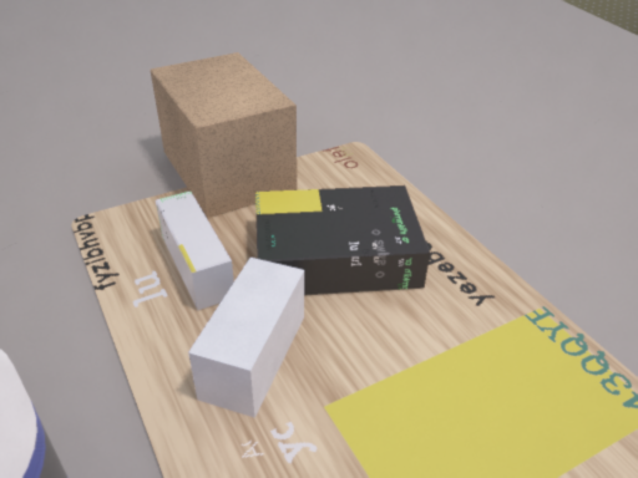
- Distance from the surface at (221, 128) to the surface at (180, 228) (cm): 6.4
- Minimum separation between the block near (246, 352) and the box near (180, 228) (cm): 1.1
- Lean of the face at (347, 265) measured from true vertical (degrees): 0
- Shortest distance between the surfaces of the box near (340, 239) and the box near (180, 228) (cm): 1.3
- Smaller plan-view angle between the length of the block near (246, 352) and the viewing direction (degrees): 18
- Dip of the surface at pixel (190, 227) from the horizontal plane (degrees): 0
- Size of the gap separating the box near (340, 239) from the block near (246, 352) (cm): 0.4
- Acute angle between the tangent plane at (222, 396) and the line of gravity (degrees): 0
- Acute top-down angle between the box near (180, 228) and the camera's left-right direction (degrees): 63
